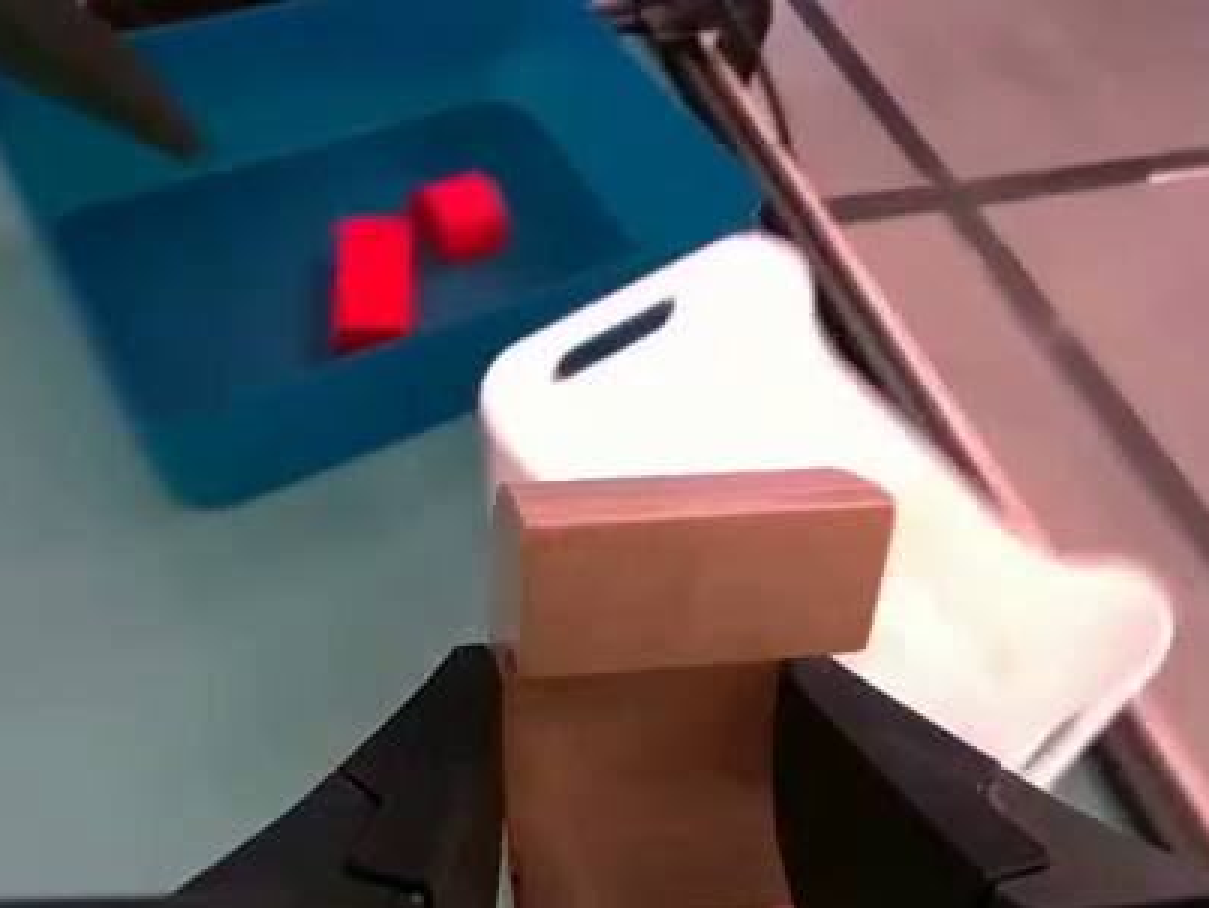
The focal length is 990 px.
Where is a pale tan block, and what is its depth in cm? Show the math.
Pixel: (657, 650)
Edges: (688, 477), (698, 666)
Size in the image = sqrt((698 - 688)**2 + (666 - 477)**2) = 189 px
Real size ~ 1.8 cm
Depth = focal length * real size / size in the image = 990 * 1.8 / 189 = 9.4 cm
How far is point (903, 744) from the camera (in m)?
0.081
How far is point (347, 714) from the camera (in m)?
0.325
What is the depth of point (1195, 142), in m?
2.008
